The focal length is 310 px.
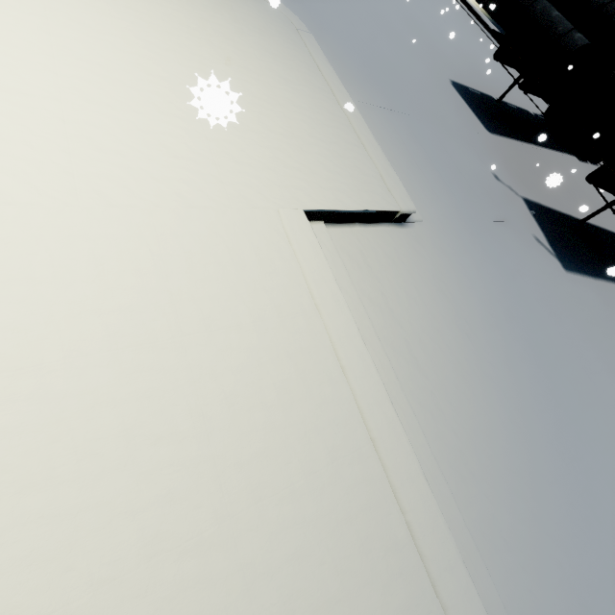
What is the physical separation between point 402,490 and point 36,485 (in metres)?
2.40

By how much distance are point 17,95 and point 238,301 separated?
8.56ft

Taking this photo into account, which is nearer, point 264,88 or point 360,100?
point 264,88

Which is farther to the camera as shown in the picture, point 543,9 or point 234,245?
point 543,9

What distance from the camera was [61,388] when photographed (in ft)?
6.12

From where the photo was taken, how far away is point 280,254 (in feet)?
10.1

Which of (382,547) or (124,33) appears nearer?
(382,547)

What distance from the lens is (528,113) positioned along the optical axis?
1212 cm

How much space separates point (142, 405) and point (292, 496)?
3.91ft

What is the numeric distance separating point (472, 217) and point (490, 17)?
21.5 m

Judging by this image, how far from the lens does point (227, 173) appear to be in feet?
10.7

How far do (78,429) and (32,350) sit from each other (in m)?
0.58

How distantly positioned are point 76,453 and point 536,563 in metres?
4.18

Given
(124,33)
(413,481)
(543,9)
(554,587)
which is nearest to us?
(413,481)

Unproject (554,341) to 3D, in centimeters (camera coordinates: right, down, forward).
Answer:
(411, 57, 511)

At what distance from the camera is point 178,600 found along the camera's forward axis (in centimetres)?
167

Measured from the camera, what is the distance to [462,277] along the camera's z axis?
15.7ft

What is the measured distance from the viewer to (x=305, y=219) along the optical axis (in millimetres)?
3438

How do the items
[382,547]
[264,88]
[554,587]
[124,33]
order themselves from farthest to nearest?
[264,88] → [124,33] → [554,587] → [382,547]

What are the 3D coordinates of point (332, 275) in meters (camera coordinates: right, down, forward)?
(0.26, -0.34, 3.21)

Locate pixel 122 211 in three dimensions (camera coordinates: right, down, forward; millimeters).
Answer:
(-1544, -798, 2566)

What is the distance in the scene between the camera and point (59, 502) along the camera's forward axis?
5.41ft

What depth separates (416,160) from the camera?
5984 mm
